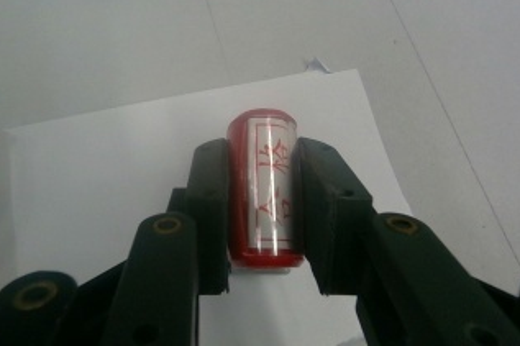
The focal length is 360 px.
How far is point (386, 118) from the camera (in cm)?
15.7
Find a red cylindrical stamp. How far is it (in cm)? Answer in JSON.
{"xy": [261, 133], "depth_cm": 9.3}
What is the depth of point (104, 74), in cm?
15.4
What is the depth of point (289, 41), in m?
0.17
